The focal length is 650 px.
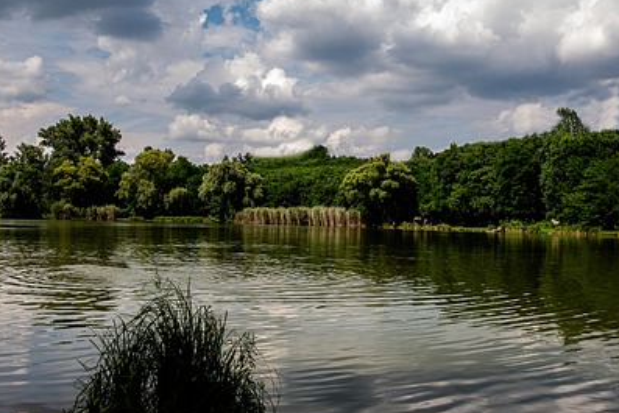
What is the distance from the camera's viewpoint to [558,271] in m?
29.9

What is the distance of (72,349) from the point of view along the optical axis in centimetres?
1273

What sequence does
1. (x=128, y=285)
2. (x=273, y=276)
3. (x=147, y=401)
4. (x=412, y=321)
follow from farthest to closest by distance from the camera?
(x=273, y=276) → (x=128, y=285) → (x=412, y=321) → (x=147, y=401)

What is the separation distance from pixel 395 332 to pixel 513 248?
34.2 metres

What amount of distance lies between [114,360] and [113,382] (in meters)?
0.28

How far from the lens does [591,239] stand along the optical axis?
6235cm

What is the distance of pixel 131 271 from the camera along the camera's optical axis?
87.5 ft

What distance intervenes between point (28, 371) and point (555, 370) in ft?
30.7

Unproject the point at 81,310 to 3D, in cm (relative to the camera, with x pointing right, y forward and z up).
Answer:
(-592, 1699, -270)

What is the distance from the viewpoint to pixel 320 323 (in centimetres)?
1636

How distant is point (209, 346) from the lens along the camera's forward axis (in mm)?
7957

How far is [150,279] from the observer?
24085 millimetres

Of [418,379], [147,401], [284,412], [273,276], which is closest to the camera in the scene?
[147,401]

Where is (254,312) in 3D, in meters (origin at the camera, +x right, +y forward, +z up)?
(-1.47, 17.59, -2.84)

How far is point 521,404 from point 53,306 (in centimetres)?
1262

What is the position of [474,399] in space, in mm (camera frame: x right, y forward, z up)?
(2571, 10267, -2997)

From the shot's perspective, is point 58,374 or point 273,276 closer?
point 58,374

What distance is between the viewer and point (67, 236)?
52.0 meters

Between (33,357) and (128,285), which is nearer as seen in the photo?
(33,357)

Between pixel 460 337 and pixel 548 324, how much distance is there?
3118 mm

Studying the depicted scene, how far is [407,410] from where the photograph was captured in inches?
382

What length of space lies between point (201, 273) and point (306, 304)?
29.4 ft

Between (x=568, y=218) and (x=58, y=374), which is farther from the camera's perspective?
(x=568, y=218)
